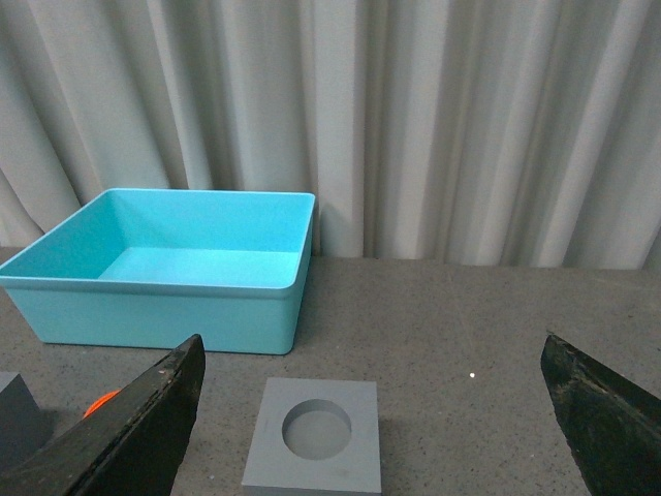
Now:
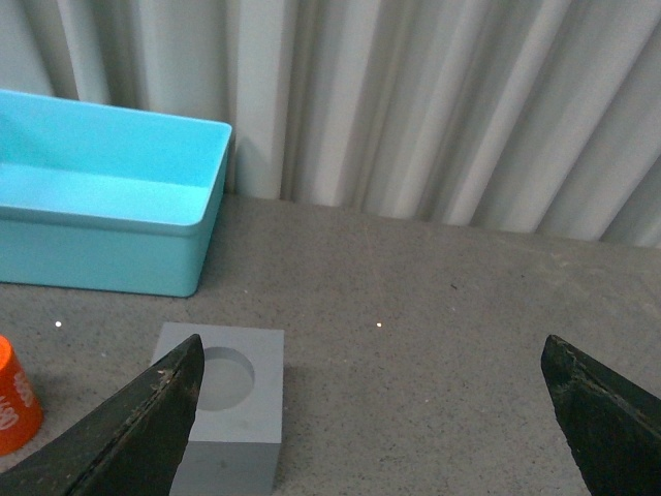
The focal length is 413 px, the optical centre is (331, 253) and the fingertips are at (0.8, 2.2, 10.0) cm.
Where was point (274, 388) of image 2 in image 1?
[370, 439]
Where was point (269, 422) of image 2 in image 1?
[368, 471]
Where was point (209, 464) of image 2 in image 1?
out of view
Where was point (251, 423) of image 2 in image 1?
[351, 472]
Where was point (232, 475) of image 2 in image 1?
out of view
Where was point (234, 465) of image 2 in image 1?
out of view
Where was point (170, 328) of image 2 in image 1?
[271, 383]
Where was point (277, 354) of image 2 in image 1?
[371, 406]
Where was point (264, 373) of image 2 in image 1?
[360, 424]
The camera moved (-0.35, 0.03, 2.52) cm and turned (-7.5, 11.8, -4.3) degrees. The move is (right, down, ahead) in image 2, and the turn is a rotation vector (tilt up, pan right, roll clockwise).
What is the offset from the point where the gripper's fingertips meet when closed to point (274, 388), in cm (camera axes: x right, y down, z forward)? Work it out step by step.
Match in image 1: (370, 439)
Lens distortion: small, but the shift is too small to rely on once the turn is undone
Depth ≈ 27.2 cm
Right of the camera = (x − centre x) × depth / focal length = (274 − 331) × 27.2 / 413 = -3.8 cm
Down from the camera = (y − centre y) × depth / focal length = (388 − 253) × 27.2 / 413 = 8.9 cm
Offset = (right, down, depth) − fingertips = (-3.8, 8.9, 27.2) − (0.8, 2.2, 10.0) = (-4.6, 6.7, 17.2) cm
Would closing now pinch that exact spot? no
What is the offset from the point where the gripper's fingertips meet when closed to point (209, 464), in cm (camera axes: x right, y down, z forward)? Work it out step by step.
Match in image 1: out of view, so can't triangulate
Depth ≈ 25.4 cm
Right of the camera ≈ -7.6 cm
Down from the camera ≈ 13.2 cm
Offset = (right, down, depth) − fingertips = (-7.6, 13.2, 25.4) − (0.8, 2.2, 10.0) = (-8.4, 11.0, 15.4) cm
Would closing now pinch that exact spot? no
